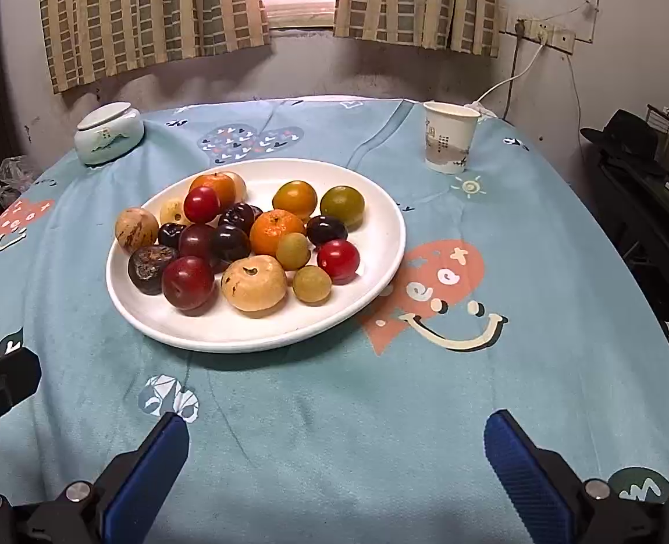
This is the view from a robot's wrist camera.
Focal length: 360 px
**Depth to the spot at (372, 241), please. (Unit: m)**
About 0.312 metres.

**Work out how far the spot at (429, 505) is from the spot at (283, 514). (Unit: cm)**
The distance is about 7.9 centimetres.

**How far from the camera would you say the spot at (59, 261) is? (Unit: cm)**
Estimated at 31.7 centimetres.

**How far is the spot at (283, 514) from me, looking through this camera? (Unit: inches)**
About 6.2 inches from the camera.

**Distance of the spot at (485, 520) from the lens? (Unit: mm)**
I'd say 145 millimetres.

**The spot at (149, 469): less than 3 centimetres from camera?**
No

